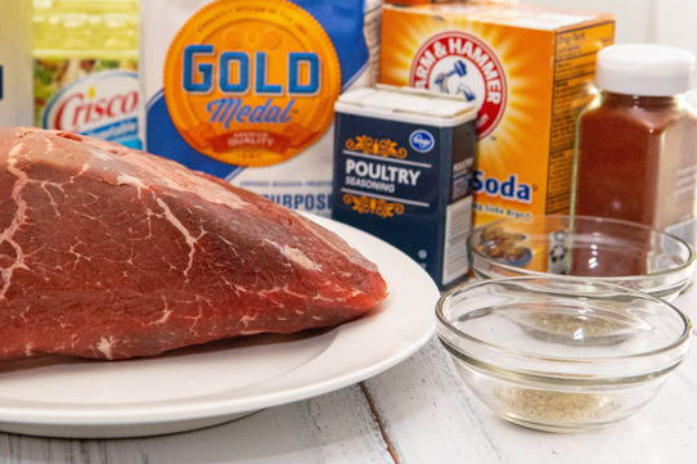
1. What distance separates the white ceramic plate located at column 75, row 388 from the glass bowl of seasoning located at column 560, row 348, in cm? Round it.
19cm
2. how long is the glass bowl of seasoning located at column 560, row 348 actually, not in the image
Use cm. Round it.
9cm
